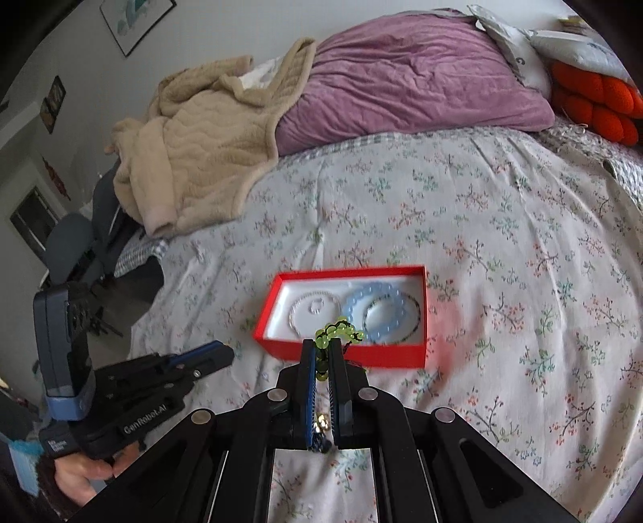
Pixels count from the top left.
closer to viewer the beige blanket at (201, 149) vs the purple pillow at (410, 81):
The purple pillow.
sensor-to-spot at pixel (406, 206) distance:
366 mm.
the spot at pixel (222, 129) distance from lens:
649 mm.
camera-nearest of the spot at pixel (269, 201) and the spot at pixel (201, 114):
The spot at pixel (269, 201).
